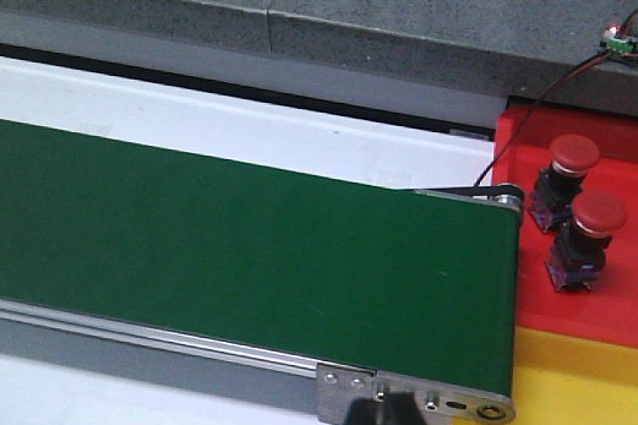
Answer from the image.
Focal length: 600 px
Is the red button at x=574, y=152 slimmer than 85 mm? yep
Toward which side of the image, left or right, must the red button move to be horizontally centred? left
